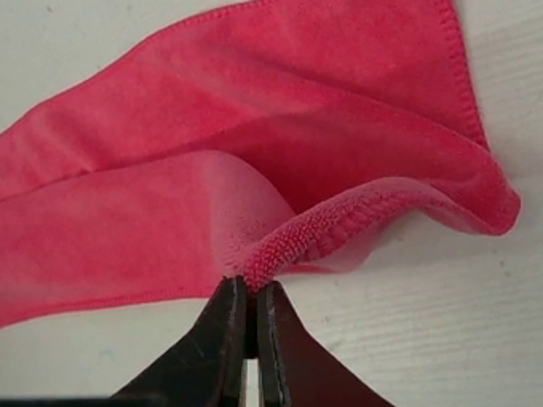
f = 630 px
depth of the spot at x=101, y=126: 36 centimetres
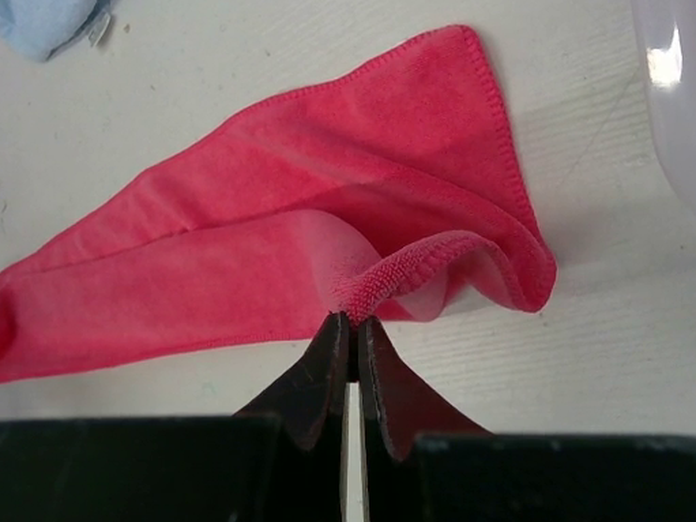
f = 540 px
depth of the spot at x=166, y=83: 36 centimetres
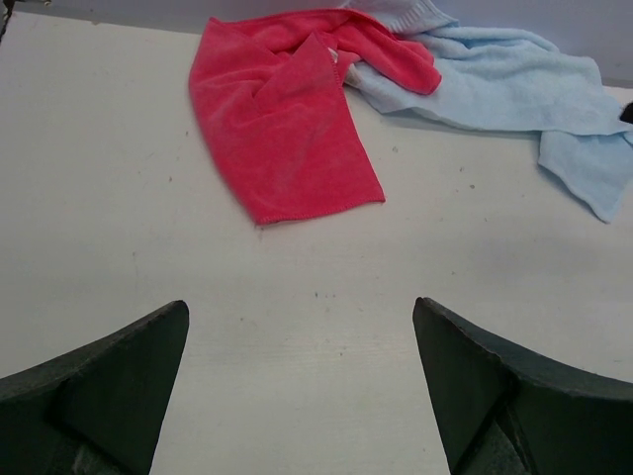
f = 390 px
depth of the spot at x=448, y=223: 46 centimetres
